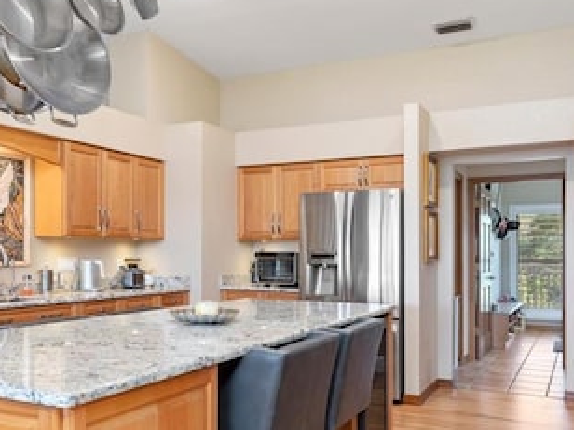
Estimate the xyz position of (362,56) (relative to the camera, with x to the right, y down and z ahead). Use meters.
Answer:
(0.76, -1.57, 5.89)

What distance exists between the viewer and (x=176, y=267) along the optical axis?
551cm

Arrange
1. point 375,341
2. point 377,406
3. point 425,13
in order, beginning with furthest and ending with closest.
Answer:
point 425,13 → point 377,406 → point 375,341

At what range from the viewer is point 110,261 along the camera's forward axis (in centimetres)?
549

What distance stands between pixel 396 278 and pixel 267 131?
2.00m

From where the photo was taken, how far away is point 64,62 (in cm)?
219

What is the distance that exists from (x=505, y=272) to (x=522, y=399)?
19.8 feet

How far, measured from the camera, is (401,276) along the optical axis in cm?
481

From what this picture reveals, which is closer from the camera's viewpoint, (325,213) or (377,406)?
(377,406)

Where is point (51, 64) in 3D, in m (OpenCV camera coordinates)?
(-0.85, -0.54, 2.15)

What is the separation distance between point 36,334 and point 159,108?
12.2ft

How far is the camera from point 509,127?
15.6ft

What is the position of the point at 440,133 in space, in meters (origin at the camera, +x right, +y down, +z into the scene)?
(1.33, -0.70, 5.05)

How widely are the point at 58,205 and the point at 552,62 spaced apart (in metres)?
4.34

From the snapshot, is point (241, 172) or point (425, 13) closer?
point (425, 13)

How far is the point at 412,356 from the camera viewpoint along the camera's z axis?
4.71 metres

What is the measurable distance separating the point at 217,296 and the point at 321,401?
3407 mm

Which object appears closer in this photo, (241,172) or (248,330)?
(248,330)

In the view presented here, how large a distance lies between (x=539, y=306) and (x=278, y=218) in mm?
7005

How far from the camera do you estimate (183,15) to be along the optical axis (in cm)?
531

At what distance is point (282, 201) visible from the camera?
18.7 feet

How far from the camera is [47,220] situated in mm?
4719

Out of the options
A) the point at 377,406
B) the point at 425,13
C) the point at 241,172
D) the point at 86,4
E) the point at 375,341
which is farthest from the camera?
the point at 241,172
